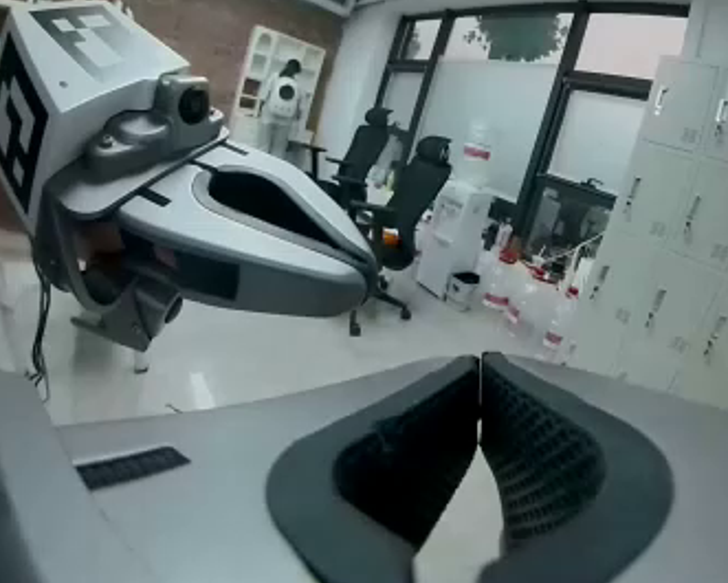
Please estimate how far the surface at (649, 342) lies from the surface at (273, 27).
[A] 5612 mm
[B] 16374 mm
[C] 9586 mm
A
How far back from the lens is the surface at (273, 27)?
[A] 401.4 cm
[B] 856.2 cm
A
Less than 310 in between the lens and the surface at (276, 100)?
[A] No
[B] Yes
B
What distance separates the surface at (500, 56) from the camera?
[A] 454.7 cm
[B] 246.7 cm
B
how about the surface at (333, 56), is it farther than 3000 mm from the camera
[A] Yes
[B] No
A
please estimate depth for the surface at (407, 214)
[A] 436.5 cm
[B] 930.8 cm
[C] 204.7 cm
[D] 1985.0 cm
C
